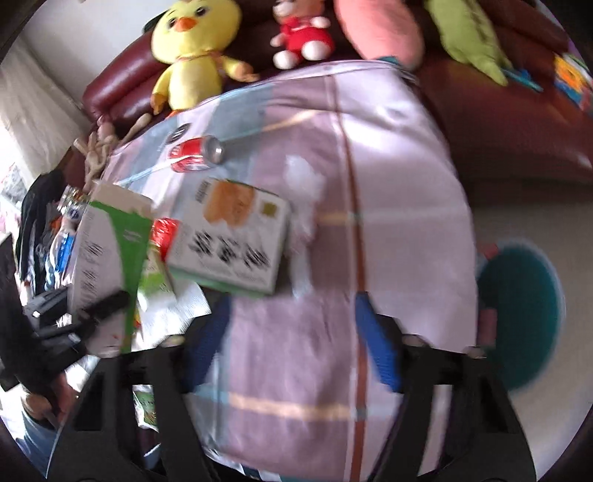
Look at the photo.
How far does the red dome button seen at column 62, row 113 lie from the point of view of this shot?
The camera can't see the red dome button from here.
Can you see the green-and-white carton? (yes/no)
Yes
